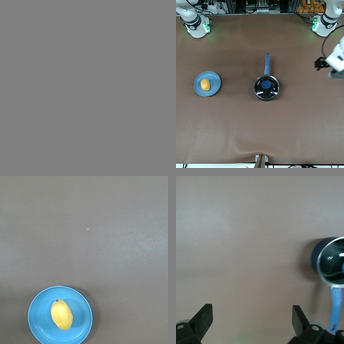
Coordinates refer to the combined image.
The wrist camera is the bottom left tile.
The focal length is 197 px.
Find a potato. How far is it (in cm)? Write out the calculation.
Pixel: (61, 314)
Opposite edges: (55, 300), (67, 328)
Size in pixels = √((67 − 55)² + (328 − 300)²) = 30 px
Physical size ≈ 8.8 cm
Distance from the camera = focal length × physical size / size in pixels = 197 × 8.8 / 30 = 57.8 cm
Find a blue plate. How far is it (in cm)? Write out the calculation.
Pixel: (41, 328)
Opposite edges: (32, 331), (88, 303)
Size in pixels = √((88 − 32)² + (331 − 303)²) = 63 px
Physical size ≈ 19.6 cm
Distance from the camera = focal length × physical size / size in pixels = 197 × 19.6 / 63 = 61.3 cm
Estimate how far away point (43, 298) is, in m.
0.60
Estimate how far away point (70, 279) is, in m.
0.60
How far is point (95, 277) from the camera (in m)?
0.60
